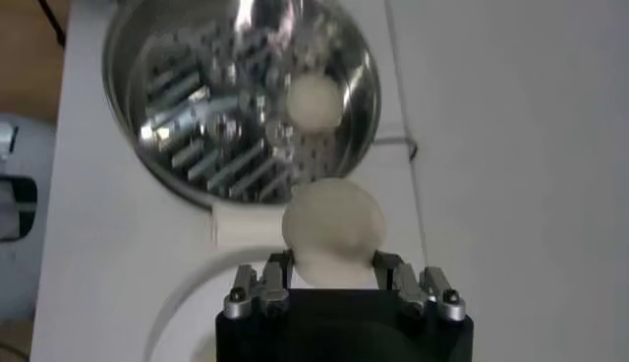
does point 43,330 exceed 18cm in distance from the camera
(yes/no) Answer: Yes.
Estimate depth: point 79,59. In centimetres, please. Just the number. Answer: 50
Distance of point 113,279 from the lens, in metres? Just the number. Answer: 0.44
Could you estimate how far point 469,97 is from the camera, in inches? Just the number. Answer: 28
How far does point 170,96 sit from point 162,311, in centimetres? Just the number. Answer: 29
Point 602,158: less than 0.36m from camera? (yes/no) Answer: No.
